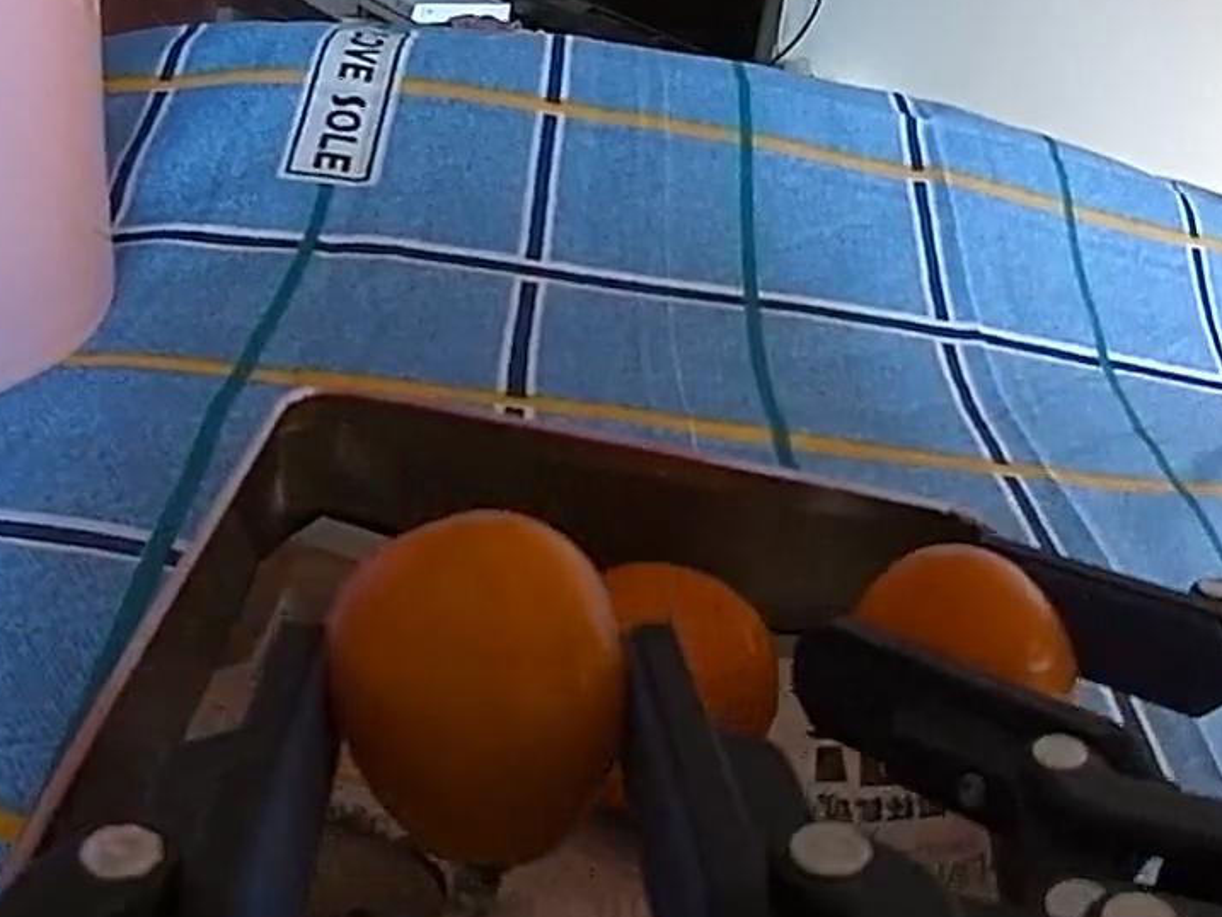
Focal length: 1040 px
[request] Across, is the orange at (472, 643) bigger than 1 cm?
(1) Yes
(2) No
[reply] (1) Yes
